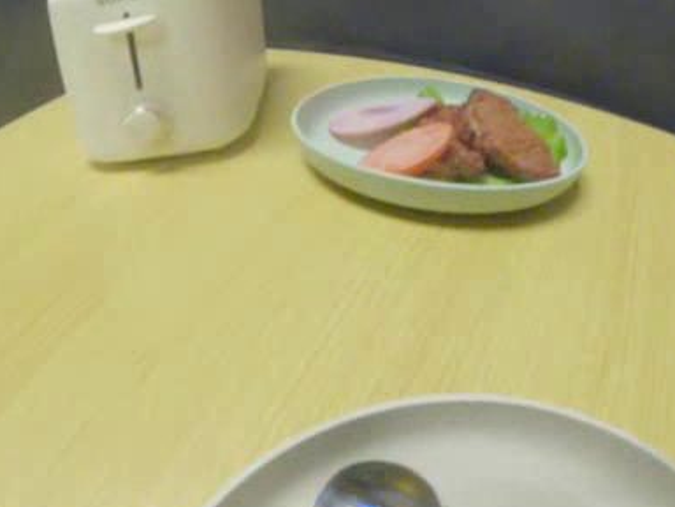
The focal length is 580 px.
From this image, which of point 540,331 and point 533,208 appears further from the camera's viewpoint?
point 533,208

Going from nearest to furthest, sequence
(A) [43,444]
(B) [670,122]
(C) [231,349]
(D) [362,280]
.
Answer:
(A) [43,444], (C) [231,349], (D) [362,280], (B) [670,122]

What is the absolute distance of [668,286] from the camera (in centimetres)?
31.4

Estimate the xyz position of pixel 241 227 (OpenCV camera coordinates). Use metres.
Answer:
(-0.059, -0.020, 0.354)

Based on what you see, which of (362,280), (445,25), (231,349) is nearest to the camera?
(231,349)

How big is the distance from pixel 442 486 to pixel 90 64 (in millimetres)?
378

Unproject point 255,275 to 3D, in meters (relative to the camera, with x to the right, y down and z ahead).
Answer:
(-0.044, 0.013, 0.314)

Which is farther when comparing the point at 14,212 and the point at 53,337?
the point at 14,212

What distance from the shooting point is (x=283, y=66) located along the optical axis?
0.66m

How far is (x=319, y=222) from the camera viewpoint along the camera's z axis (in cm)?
35.8

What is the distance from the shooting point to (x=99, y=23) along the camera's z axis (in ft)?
1.12

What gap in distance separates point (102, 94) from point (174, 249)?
0.527ft

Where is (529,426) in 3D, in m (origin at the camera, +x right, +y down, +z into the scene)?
(0.072, 0.072, 0.196)

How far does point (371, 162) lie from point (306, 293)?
0.13 meters

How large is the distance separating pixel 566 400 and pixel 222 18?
349 mm

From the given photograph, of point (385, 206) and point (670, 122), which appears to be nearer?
point (385, 206)

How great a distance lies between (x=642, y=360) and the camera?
0.853 ft

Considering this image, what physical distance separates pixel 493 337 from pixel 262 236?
0.15 m

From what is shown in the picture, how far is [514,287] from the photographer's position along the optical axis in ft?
1.00

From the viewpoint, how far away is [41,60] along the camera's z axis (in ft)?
2.59

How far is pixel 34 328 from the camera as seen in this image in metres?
0.28

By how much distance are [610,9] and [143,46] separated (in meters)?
0.51

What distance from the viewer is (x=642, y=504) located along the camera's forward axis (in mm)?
173
